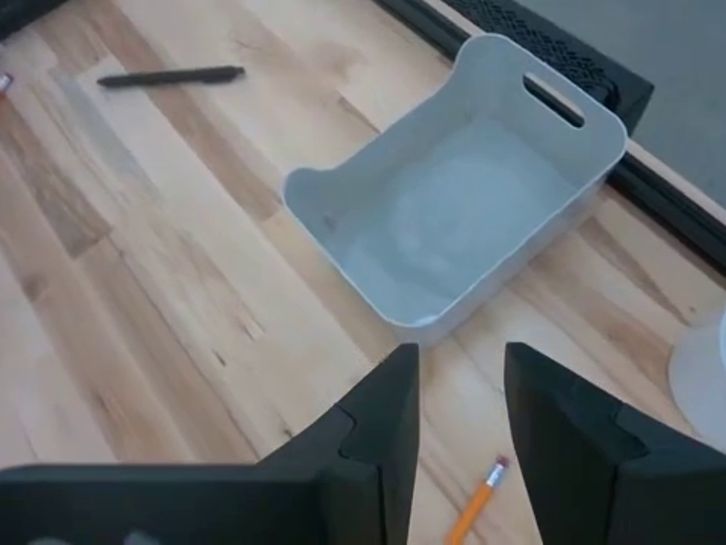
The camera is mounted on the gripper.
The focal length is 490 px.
Query: Robot, how far forward along the gripper's pointing direction is the black pen from your fingertips? I need it in centimetres. Round it.
Result: 40
Query: How far is the pencil at (484, 491) beyond where the jaws currently end, along the gripper axis? I need it in centimetres. Round it.
Result: 14
Query: Must the jaws be moved left so they line up with the pencil at (484, 491)? Return a boolean.
Result: false
Query: how far to strafe and how far to raise or lower to aim at the black pen
I need it in centimetres. Round it.
Result: 19 to the left and 7 up
